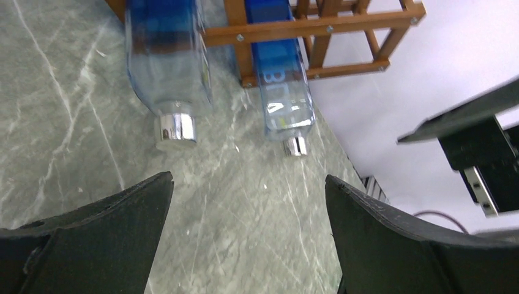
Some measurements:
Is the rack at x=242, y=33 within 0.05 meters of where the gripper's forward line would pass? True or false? True.
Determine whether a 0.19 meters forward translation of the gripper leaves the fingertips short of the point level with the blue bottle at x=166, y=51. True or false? False.
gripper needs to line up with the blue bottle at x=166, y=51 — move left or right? left
